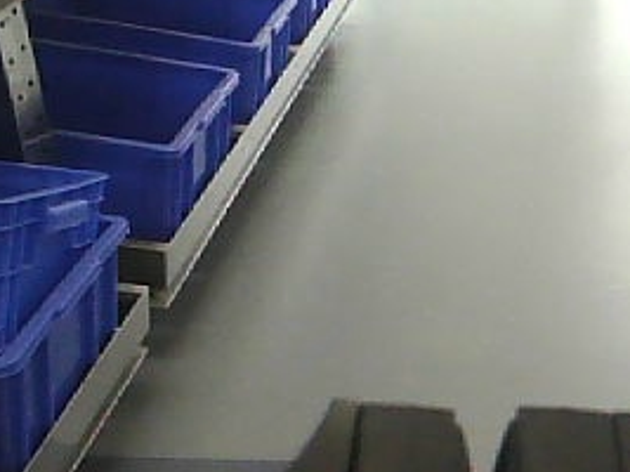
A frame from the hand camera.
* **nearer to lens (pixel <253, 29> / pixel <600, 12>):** pixel <253, 29>
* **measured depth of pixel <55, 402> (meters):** 1.3
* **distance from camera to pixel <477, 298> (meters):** 2.0
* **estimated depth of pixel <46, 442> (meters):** 1.3
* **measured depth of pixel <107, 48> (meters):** 2.2
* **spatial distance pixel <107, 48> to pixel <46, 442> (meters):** 1.0
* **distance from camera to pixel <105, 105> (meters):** 2.0
